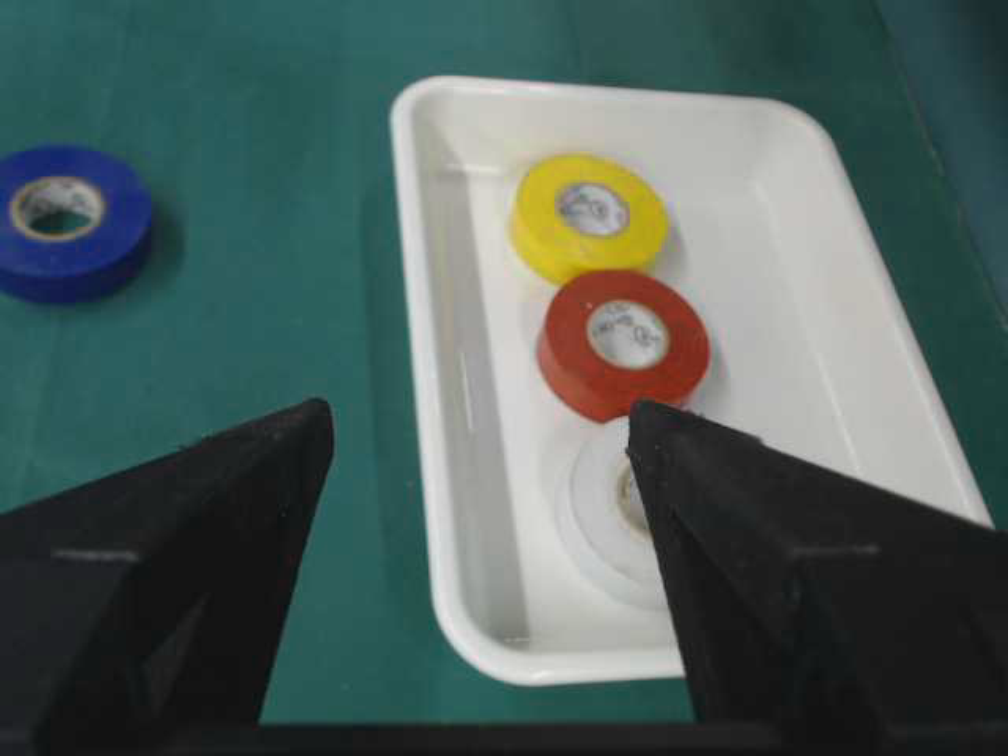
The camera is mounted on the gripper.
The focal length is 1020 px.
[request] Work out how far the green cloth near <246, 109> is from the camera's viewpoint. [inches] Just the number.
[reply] 19.6
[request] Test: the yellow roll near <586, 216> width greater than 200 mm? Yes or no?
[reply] No
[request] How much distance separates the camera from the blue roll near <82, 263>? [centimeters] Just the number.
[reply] 40.9
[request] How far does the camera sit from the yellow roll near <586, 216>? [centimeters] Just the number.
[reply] 47.8
